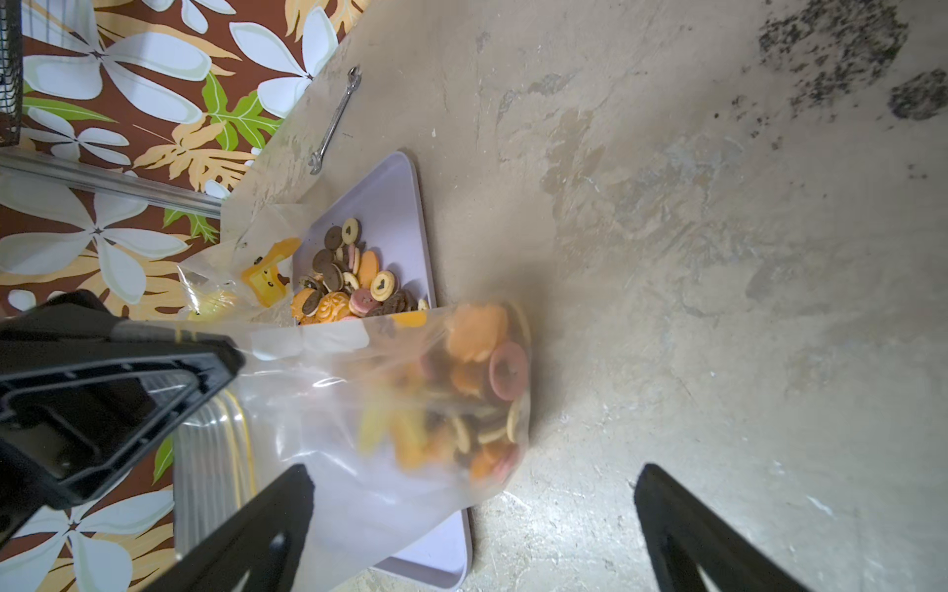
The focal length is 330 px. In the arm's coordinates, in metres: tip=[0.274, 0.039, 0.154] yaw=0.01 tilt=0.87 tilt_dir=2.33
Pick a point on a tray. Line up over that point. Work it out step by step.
Tray: at (383, 200)
Going straight down, the gripper lands at: (622, 408)
Gap right in the image ≈ -0.241 m
Gap up in the image ≈ 0.184 m
Image right, in the arm's axes = (cos(yaw), sin(yaw)) = (cos(0.01), sin(0.01)) = (1.000, 0.010)
Image up, in the arm's axes = (-sin(yaw), cos(yaw)) = (-0.010, 1.000)
Move = gap right · image right + gap up · image up = -0.241 · (1.000, 0.010) + 0.184 · (-0.010, 1.000) = (-0.243, 0.182) m
Target = tip + move = (0.274, 0.039) + (-0.243, 0.182) = (0.031, 0.221) m
Length of the move = √((-0.243)² + 0.182²) = 0.304 m
Lined up to begin with (within 0.02 m)? 0.304 ≥ 0.02, so no
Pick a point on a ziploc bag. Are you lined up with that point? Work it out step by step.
Ziploc bag: at (235, 278)
Going straight down, the gripper lands at: (622, 408)
Gap right in the image ≈ -0.366 m
Gap up in the image ≈ 0.101 m
Image right, in the arm's axes = (cos(yaw), sin(yaw)) = (cos(0.01), sin(0.01)) = (1.000, 0.010)
Image up, in the arm's axes = (-sin(yaw), cos(yaw)) = (-0.010, 1.000)
Move = gap right · image right + gap up · image up = -0.366 · (1.000, 0.010) + 0.101 · (-0.010, 1.000) = (-0.367, 0.097) m
Target = tip + move = (0.274, 0.039) + (-0.367, 0.097) = (-0.093, 0.136) m
Length of the move = √((-0.367)² + 0.097²) = 0.380 m
Lined up (within 0.02 m)? 0.380 ≥ 0.02, so no
